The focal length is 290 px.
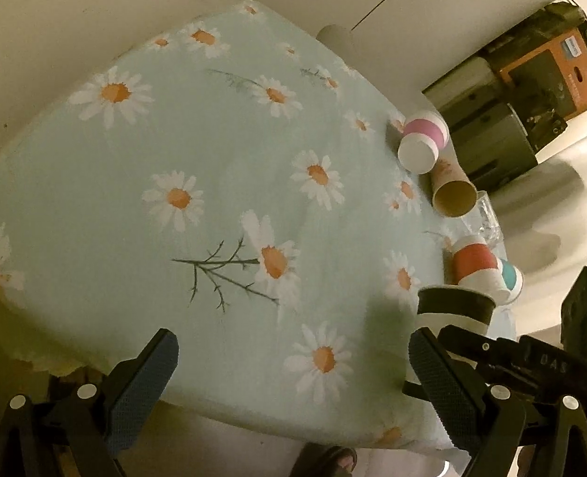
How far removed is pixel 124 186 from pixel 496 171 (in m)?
1.34

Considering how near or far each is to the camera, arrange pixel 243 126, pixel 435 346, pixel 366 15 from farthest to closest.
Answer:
pixel 366 15 > pixel 243 126 > pixel 435 346

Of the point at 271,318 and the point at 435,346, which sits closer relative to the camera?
the point at 435,346

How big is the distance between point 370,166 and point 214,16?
27.3 centimetres

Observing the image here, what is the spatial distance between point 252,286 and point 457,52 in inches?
61.97

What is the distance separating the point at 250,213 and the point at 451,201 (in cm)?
31.8

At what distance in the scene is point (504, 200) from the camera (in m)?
1.00

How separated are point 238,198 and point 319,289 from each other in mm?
86

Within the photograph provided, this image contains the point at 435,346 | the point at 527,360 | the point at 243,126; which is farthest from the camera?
the point at 243,126

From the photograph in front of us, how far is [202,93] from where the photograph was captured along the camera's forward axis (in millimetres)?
212

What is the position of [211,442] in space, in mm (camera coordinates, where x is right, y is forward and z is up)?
(-161, 444, -393)

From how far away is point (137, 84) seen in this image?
178 millimetres

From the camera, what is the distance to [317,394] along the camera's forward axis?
0.17m

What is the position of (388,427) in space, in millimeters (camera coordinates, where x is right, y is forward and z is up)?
(78, 190, -153)

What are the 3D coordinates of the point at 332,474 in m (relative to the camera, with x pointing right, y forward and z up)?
(0.084, 0.471, -0.513)

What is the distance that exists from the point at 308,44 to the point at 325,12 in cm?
111.3

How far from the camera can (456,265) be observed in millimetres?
340

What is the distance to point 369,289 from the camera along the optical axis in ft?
0.77

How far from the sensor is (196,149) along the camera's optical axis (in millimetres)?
188

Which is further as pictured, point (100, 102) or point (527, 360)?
point (100, 102)

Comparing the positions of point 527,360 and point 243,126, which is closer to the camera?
point 527,360

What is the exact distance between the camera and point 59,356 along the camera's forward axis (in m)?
0.10

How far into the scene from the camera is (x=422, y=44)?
1106 millimetres
